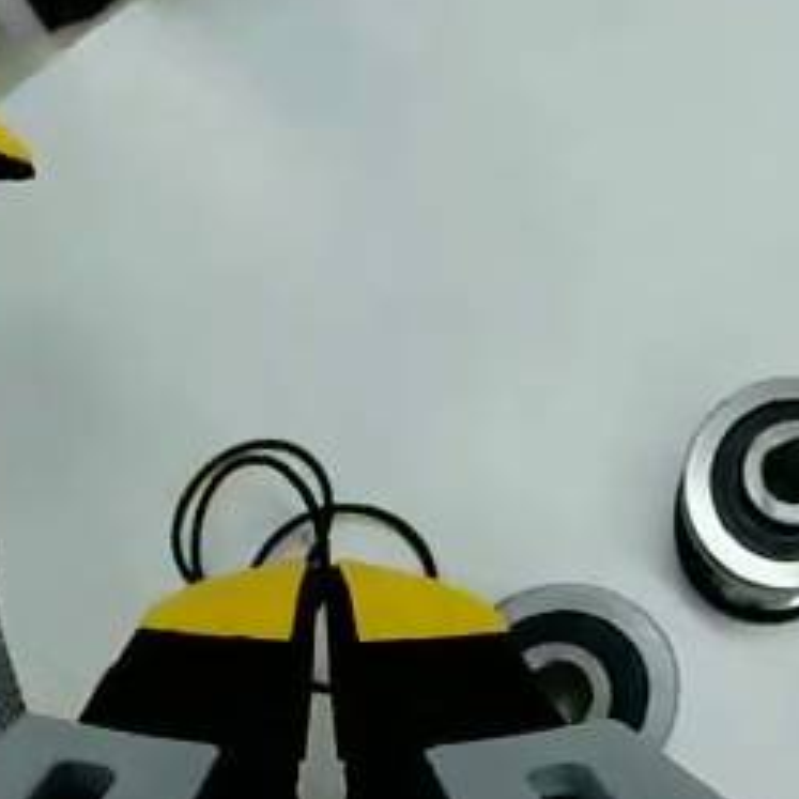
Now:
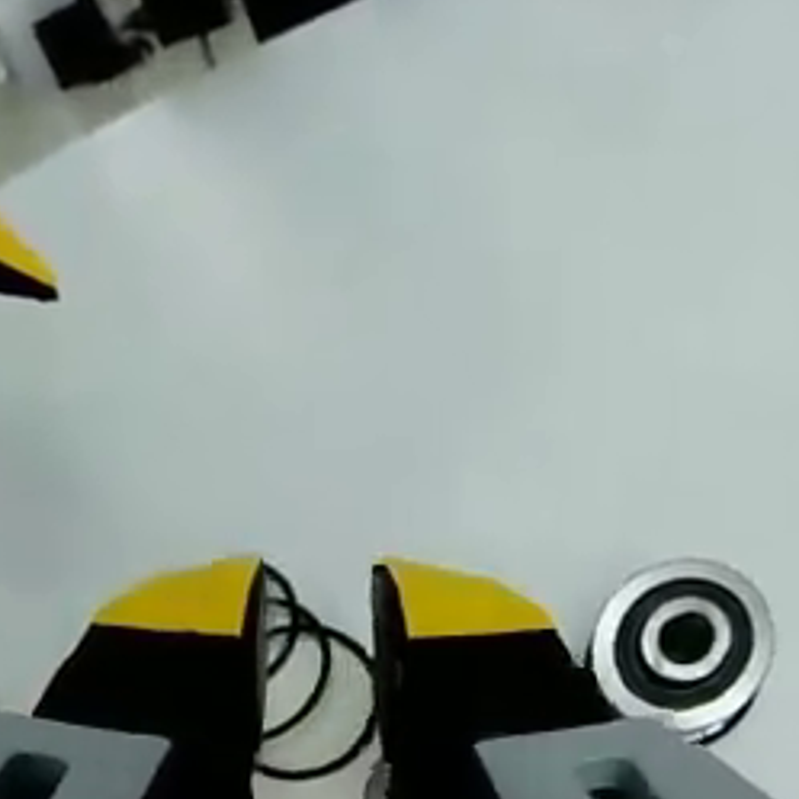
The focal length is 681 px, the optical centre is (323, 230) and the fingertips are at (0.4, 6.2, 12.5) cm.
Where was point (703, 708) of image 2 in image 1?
out of view
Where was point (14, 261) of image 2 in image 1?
out of view
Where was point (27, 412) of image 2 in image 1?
[27, 314]
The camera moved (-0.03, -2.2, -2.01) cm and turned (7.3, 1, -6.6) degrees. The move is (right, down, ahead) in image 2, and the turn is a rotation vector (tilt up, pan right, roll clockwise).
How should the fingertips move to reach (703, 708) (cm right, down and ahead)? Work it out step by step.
In image 1: out of view, so can't triangulate
Depth by eye ≈ 9.6 cm
Right of the camera ≈ 7.6 cm
Down from the camera ≈ 9.6 cm
Offset = (right, down, depth) − fingertips = (7.6, 9.6, 9.6) − (0.4, 6.2, 12.5) = (7.2, 3.4, -2.9) cm
Between the fingers? no
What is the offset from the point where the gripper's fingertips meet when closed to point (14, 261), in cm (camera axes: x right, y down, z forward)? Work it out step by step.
In image 1: out of view, so can't triangulate
Depth by eye ≈ 19.1 cm
Right of the camera ≈ -9.3 cm
Down from the camera ≈ 0.9 cm
Offset = (right, down, depth) − fingertips = (-9.3, 0.9, 19.1) − (0.4, 6.2, 12.5) = (-9.7, -5.3, 6.6) cm
Between the fingers? no
